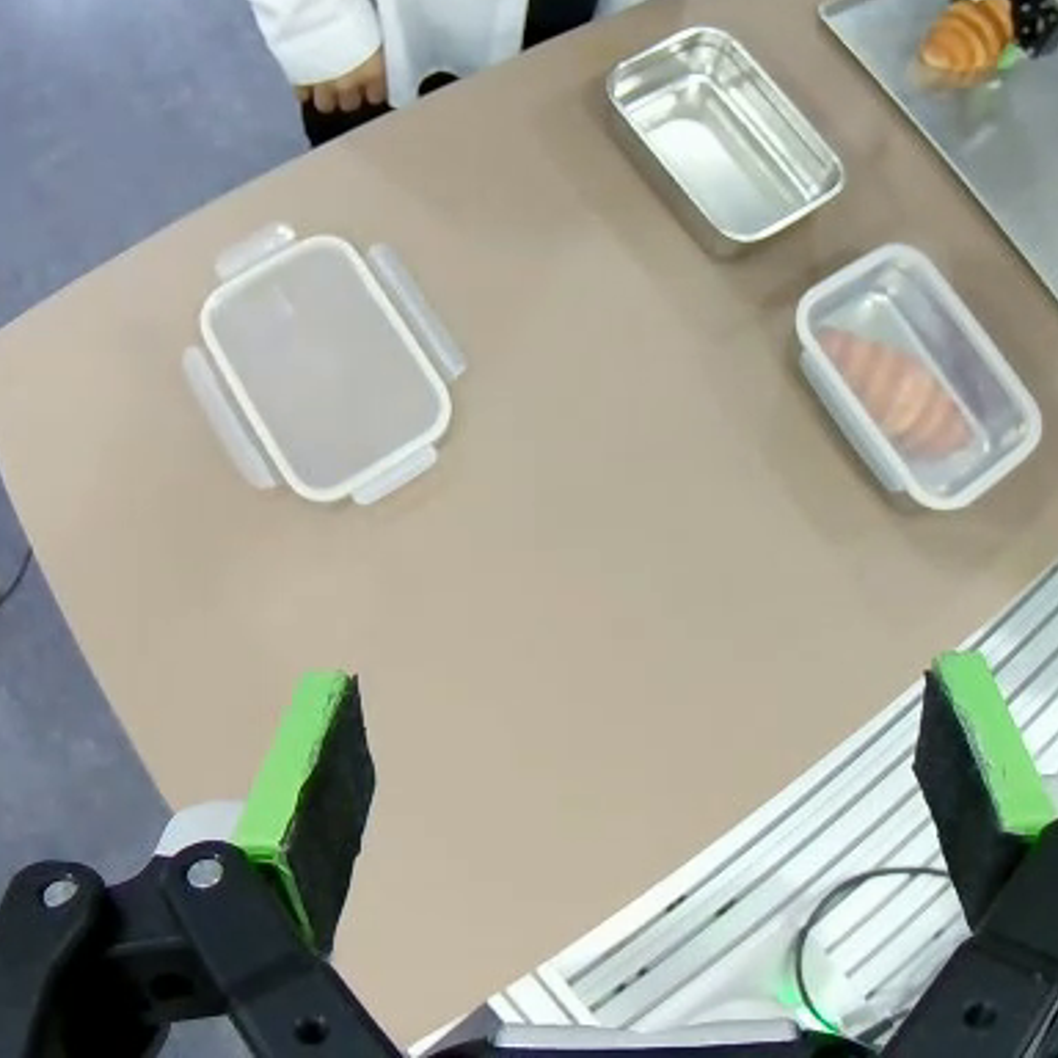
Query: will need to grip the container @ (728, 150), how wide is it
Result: 180 millimetres
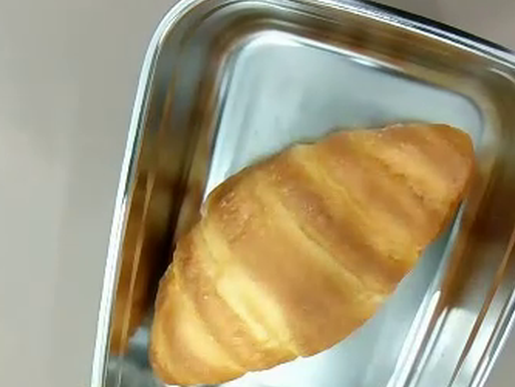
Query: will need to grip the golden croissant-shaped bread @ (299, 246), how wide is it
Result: 63 millimetres
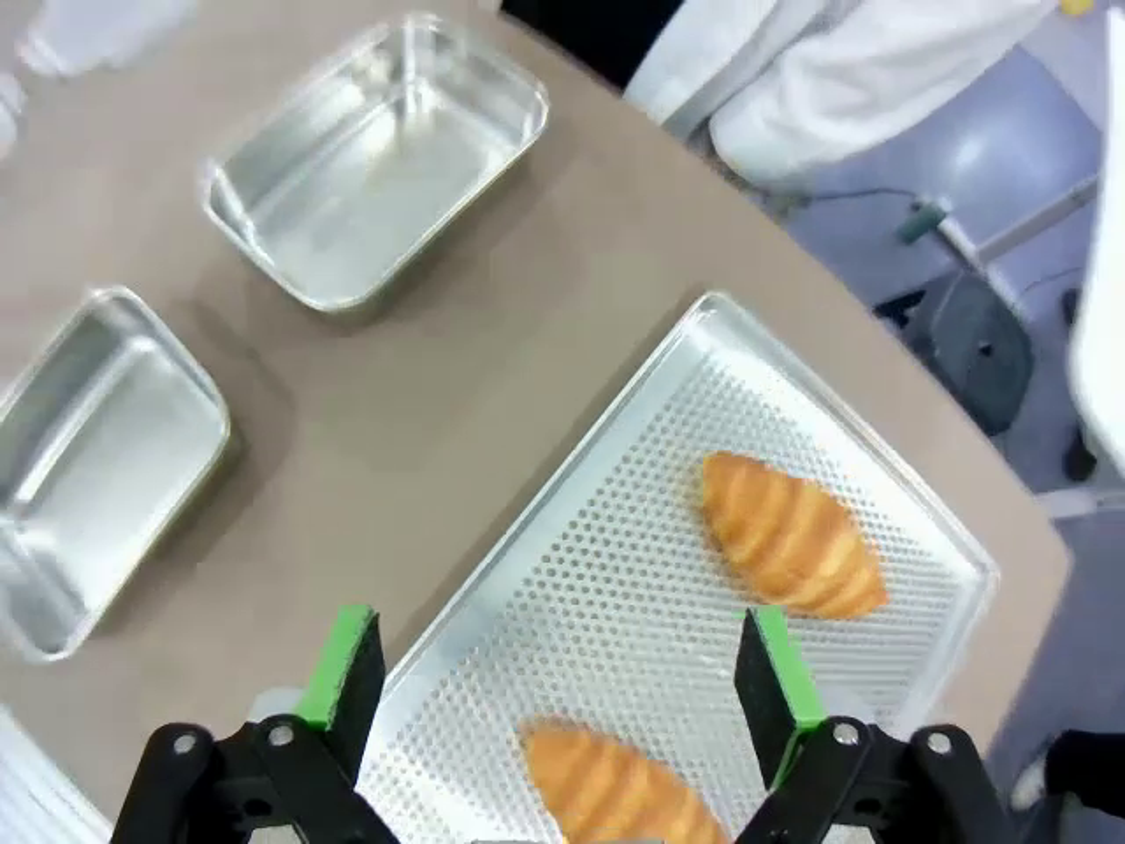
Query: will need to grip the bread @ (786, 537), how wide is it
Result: 71 millimetres
